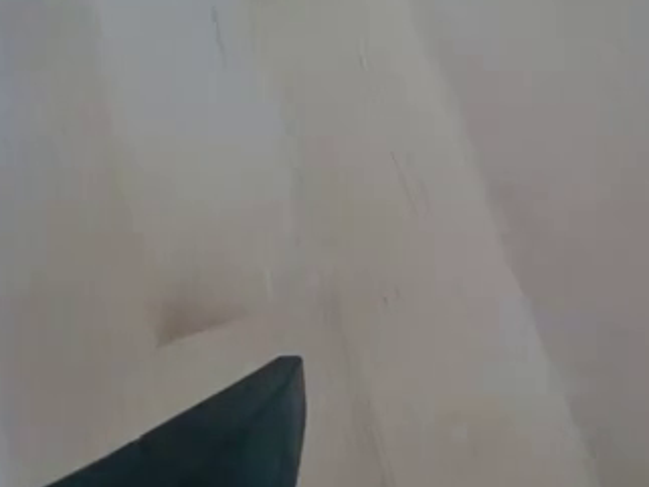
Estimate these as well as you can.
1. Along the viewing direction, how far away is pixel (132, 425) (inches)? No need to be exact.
Around 7 inches.
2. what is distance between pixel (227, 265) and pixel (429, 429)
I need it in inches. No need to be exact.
Around 3 inches.
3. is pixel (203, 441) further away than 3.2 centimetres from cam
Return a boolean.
True
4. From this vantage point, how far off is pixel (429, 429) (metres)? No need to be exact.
Around 0.15 metres.
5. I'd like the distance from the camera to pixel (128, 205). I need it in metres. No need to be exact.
Around 0.19 metres.
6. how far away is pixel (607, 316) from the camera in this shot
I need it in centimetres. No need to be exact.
Around 15 centimetres.
